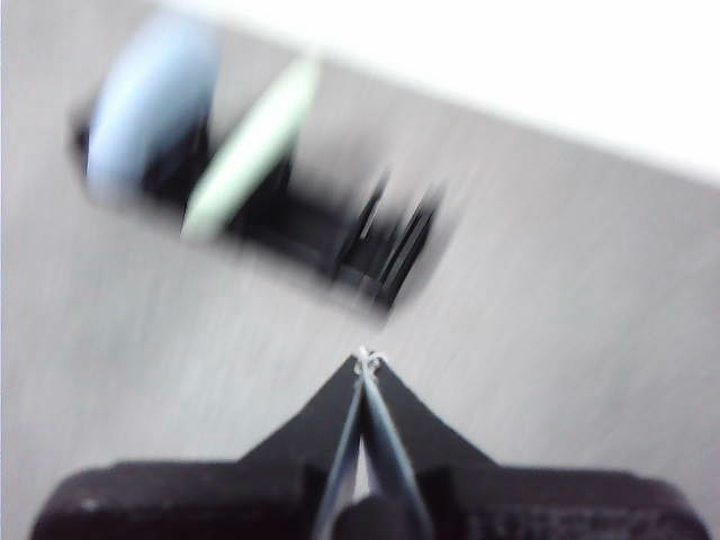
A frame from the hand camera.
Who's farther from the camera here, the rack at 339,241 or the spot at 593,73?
the spot at 593,73

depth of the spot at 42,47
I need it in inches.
29.6 in

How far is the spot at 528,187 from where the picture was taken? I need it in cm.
66.2 cm

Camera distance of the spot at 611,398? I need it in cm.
49.4 cm

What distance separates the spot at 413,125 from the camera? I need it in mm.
717 mm

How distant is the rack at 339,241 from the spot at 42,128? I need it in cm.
42.9 cm

